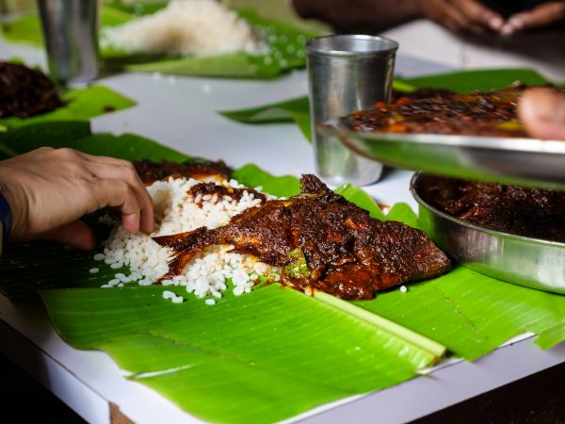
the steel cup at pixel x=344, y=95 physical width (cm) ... 5.9
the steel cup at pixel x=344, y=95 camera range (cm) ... 85.6
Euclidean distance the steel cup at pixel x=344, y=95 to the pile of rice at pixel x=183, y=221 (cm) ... 17.9
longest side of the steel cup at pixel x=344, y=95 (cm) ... 11.4
